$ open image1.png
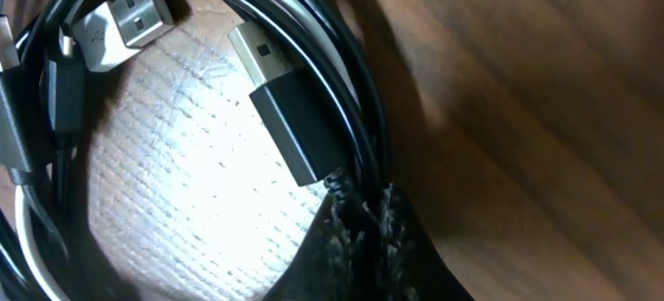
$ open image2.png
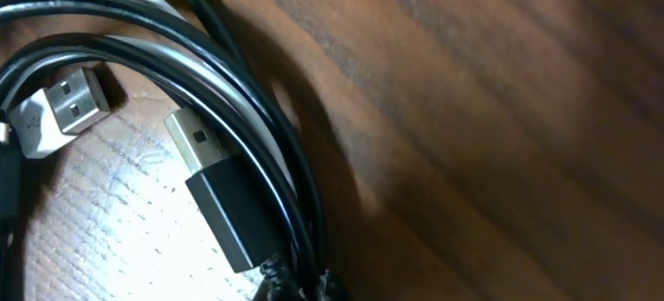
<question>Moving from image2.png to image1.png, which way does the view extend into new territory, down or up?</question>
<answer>Down</answer>
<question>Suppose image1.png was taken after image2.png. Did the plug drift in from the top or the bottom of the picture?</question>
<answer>The bottom</answer>
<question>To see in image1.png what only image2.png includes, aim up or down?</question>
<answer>Up</answer>
